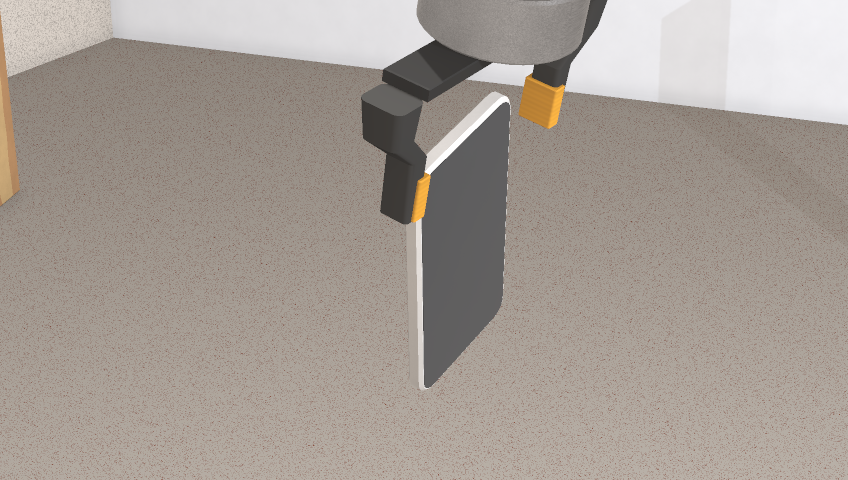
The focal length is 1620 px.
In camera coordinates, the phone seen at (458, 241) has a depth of 0.70 m.
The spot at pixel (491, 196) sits 0.71 m from the camera.
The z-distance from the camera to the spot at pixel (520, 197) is 3.02 m.
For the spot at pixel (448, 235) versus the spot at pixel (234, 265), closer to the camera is the spot at pixel (448, 235).
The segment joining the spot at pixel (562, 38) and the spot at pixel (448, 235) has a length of 0.11 m.
